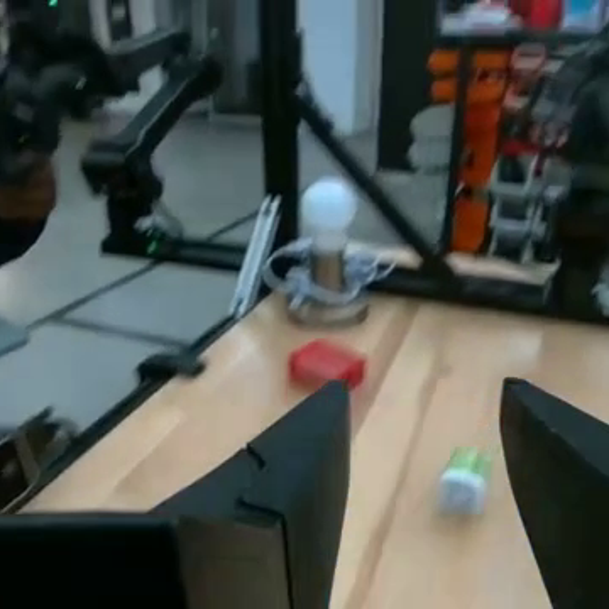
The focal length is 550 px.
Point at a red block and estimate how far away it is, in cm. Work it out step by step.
Position in the image: (325, 362)
Opposite edges: (288, 362), (364, 365)
Apparent size = √((364 - 288)² + (365 - 362)²) = 76 px
Physical size ≈ 6.7 cm
Depth = focal length · physical size / apparent size = 550 · 6.7 / 76 = 48.5 cm
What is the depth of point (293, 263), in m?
0.664
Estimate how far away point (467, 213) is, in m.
2.694
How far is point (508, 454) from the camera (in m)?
0.100
